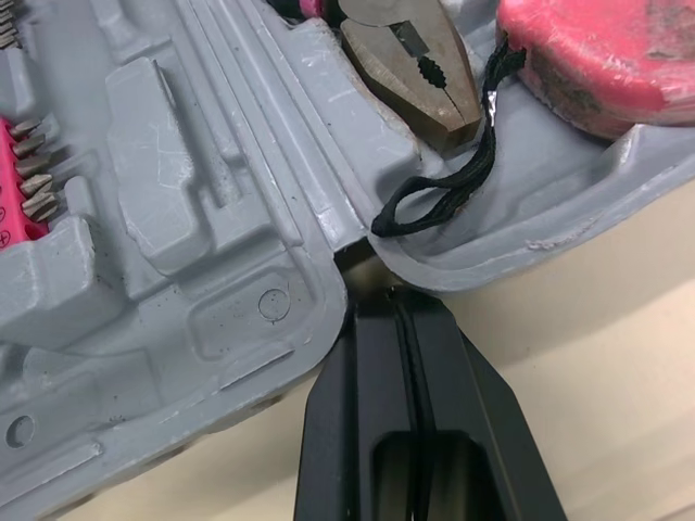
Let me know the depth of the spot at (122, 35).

Around 0.134 m.

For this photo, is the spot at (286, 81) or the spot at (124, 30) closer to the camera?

Pretty sure it's the spot at (286, 81).

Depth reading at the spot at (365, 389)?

Looks like 0.063 m.

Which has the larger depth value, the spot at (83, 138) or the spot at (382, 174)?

The more distant is the spot at (83, 138).

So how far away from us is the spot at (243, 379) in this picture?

About 0.083 m from the camera.

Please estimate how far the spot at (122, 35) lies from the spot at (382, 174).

My estimate is 0.105 m.

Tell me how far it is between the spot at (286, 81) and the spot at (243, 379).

Best guess: 0.072 m.

